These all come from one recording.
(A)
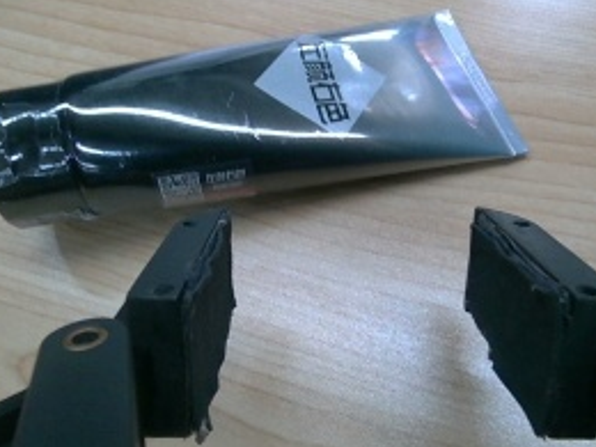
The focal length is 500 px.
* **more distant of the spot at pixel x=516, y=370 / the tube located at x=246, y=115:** the tube located at x=246, y=115
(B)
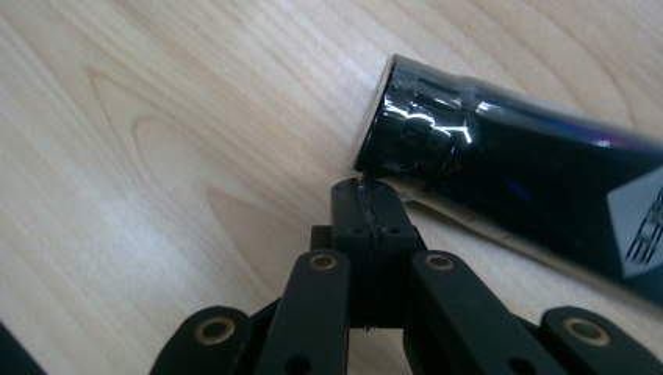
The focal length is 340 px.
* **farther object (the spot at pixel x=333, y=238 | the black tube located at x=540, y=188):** the black tube located at x=540, y=188
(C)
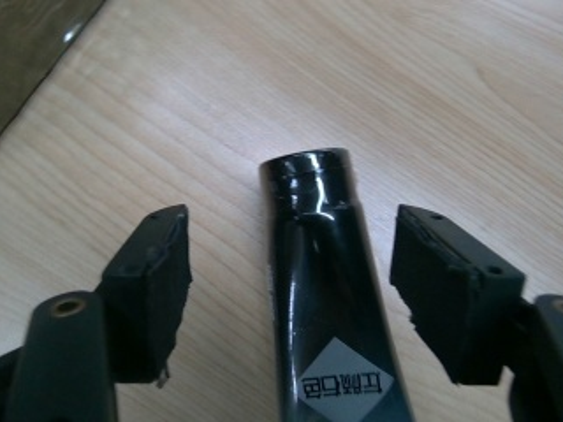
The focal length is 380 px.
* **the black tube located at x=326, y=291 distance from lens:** 14.4 centimeters
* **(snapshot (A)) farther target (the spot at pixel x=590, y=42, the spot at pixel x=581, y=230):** the spot at pixel x=590, y=42
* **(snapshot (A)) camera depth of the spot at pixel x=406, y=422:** 11.8 centimeters
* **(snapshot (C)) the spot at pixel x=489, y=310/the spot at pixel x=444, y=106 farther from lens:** the spot at pixel x=444, y=106
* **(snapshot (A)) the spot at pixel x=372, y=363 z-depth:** 12.5 centimeters
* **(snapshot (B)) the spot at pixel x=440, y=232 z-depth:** 12.6 centimeters
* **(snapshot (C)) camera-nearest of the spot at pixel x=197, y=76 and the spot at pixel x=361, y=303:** the spot at pixel x=361, y=303
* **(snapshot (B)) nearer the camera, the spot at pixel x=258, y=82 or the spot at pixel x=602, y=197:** the spot at pixel x=602, y=197
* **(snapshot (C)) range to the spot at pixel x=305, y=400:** 14.2 centimeters
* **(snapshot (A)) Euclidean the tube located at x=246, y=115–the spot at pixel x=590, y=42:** 12.1 centimeters
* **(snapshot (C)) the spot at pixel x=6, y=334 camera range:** 16.9 centimeters
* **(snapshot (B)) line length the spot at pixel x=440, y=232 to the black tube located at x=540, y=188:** 3.7 centimeters
